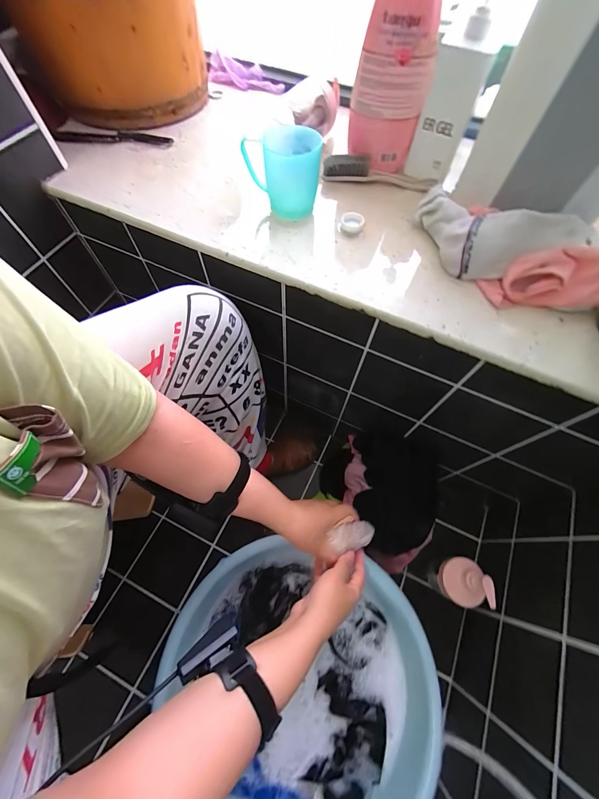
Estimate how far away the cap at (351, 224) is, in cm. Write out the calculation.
Endpoints: (338, 224), (364, 224)
Actual size ~ 4.0 cm
Size in pixels = 364 - 338 = 26 px
Focal length ~ 300 px
Distance = focal length * actual size / size in pixels = 300 * 4.0 / 26 = 46.2 cm
